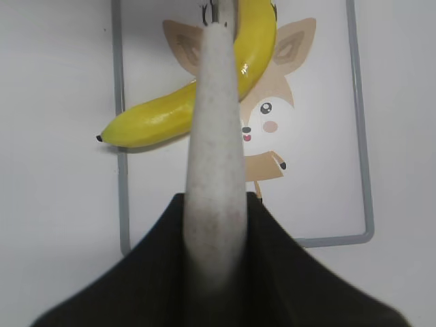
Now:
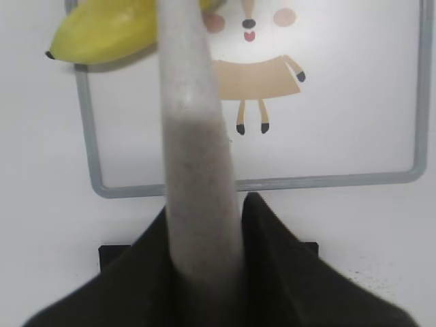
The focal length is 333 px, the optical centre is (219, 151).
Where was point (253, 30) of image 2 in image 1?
[249, 134]
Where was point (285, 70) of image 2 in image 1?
[272, 161]
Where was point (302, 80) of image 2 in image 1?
[284, 168]
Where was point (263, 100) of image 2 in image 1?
[258, 181]
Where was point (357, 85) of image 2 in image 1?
[320, 174]
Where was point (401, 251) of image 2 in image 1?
hidden
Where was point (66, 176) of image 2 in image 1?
[95, 235]
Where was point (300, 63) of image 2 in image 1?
[282, 157]
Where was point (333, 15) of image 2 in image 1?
[303, 127]
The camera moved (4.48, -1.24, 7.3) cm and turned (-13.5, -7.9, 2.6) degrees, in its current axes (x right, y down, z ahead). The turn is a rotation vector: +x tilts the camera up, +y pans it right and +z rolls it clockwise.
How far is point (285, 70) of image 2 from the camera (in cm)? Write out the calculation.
In image 1: (272, 161)
Lens distortion: small
Without the rotation = (272, 161) rotated by (13.5, 7.9, -2.6) degrees = (321, 77)
Shift in x = 321 − 285 = 36 px
Pixels from centre = 321 − 219 = 102 px
Depth = (focal length × move right − pixels from centre × move ahead) / shift = (333 × 4.48 − 102 × 7.3) / 36 = (1491.84 − 744.6) / 36 = 747.24 / 36 = 20.8 cm
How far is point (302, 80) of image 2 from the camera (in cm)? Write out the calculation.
In image 1: (284, 168)
Lens distortion: small
Without the rotation = (284, 168) rotated by (13.5, 7.9, -2.6) degrees = (334, 84)
Shift in x = 334 − 302 = 32 px
Pixels from centre = 334 − 219 = 115 px
Depth = (focal length × move right − pixels from centre × move ahead) / shift = (333 × 4.48 − 115 × 7.3) / 32 = (1491.84 − 839.5) / 32 = 652.34 / 32 = 20.4 cm
